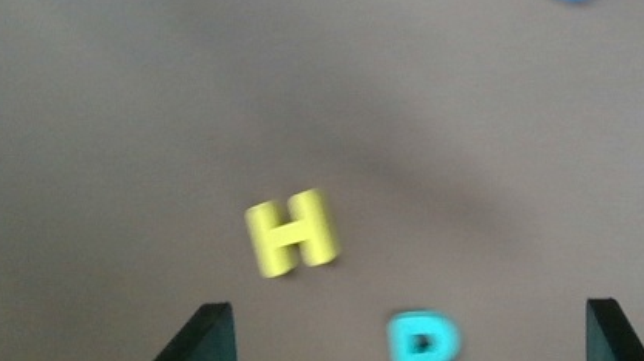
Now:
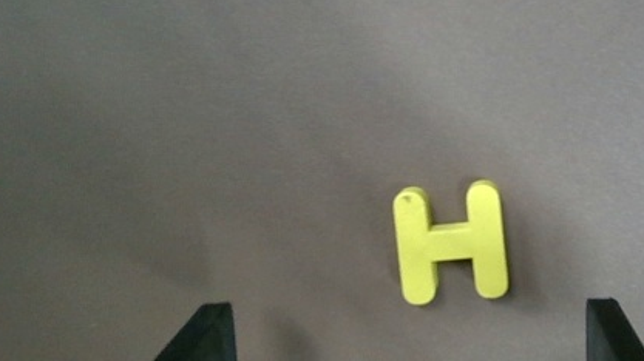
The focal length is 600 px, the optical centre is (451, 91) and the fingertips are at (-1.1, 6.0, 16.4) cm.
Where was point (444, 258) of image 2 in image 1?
[285, 244]
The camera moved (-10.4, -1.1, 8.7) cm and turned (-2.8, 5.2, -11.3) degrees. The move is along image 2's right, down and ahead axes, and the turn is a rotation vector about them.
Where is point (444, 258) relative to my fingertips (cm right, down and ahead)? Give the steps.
Same point in image 1: (285, 244)
Lens distortion: small
With the camera's turn undone = (285, 244) rotated by (2.8, -5.2, 11.3) degrees = (202, 176)
Disparity in x = 202 - 444 = -242 px
Pixels from centre = 202 - 451 = -249 px
Depth = (focal length · move right - pixels from centre · move ahead) / disparity = (600 · (-10.4) - (-249) · 8.7) / (-242) = (-6240 - (-2166.3)) / (-242) = -4073.7 / (-242) = 16.8 cm
Right of the camera = (x - centre x) · depth / focal length = (444 - 451) · 16.8 / 600 = -0.2 cm
Down from the camera = (y - centre y) · depth / focal length = (258 - 91) · 16.8 / 600 = 4.7 cm
Offset = (right, down, depth) - fingertips = (-0.2, 4.7, 16.8) - (-1.1, 6.0, 16.4) = (0.9, -1.3, 0.4) cm
Would closing now pinch that exact spot? maybe
